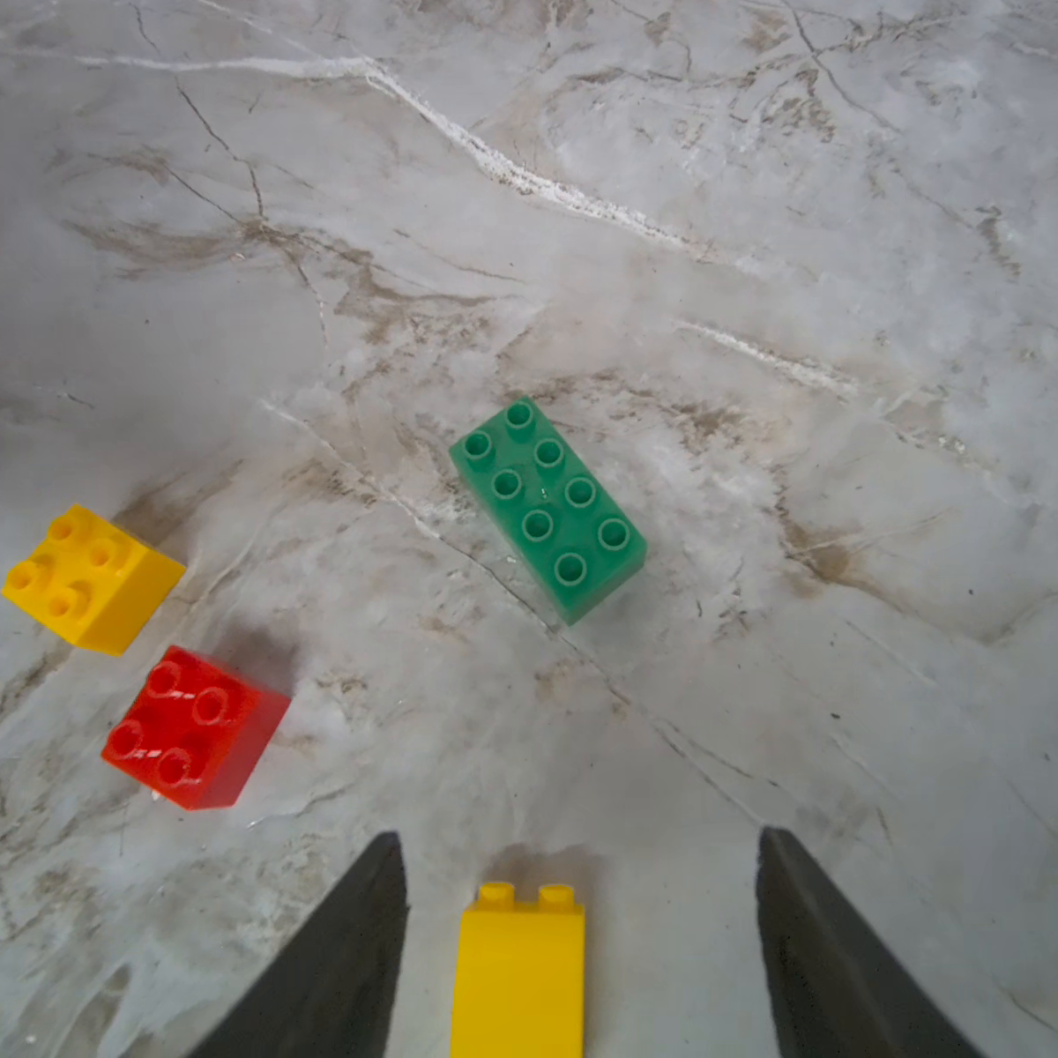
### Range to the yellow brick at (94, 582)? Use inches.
7.0 in.

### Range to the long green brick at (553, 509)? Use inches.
7.2 in.

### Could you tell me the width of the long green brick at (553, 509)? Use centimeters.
3.1 cm.

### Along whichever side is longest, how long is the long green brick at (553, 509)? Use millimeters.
65 mm.

